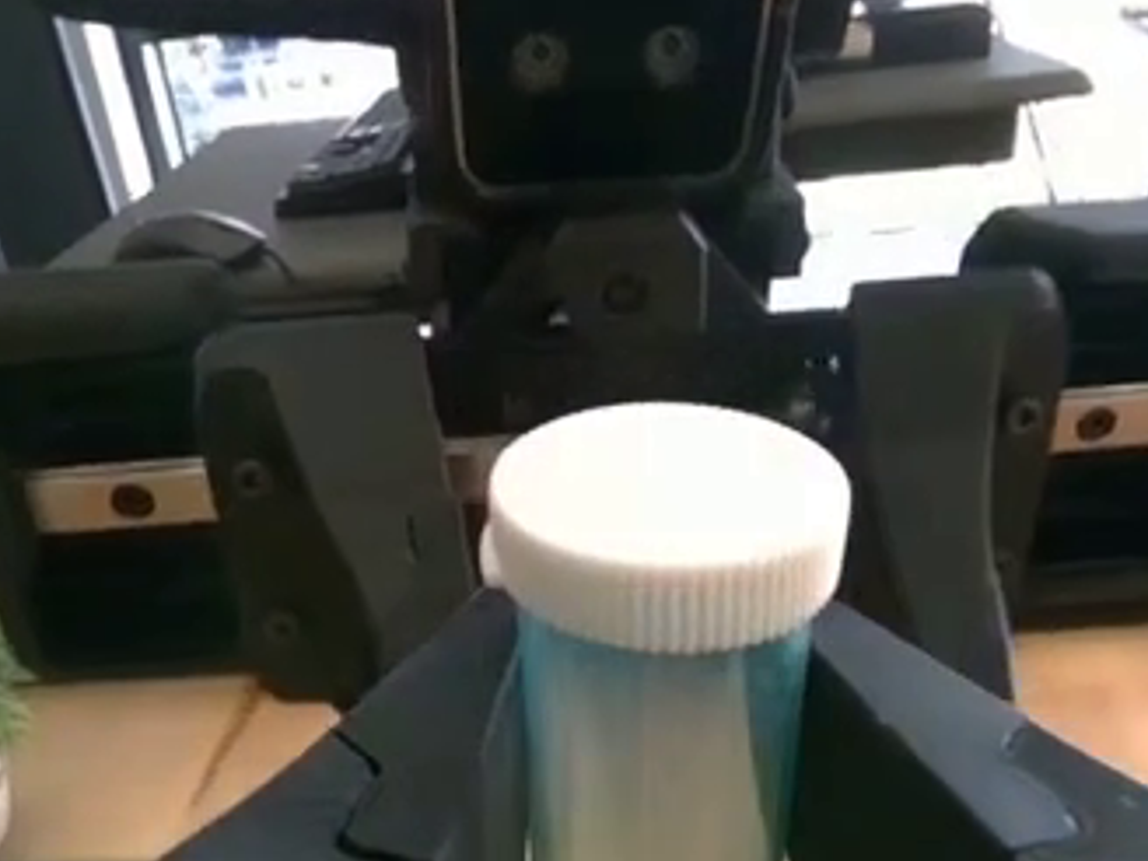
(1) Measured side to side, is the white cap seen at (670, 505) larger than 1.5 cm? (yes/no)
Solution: yes
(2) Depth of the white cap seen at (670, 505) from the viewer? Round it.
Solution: Maybe 0.09 m.
